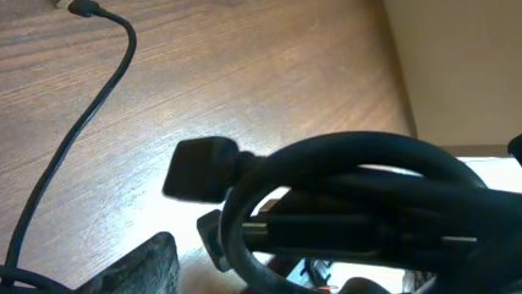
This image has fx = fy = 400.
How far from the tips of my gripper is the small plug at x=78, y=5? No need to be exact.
13 in
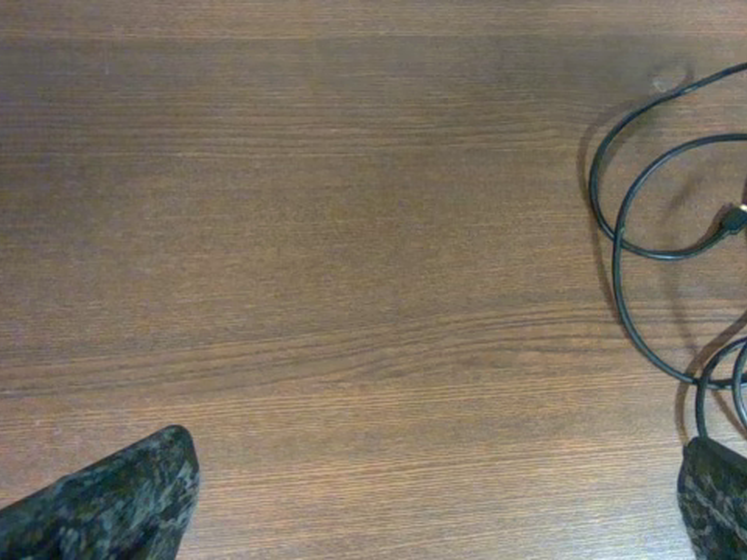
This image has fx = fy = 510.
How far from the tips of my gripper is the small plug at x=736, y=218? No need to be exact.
16 in
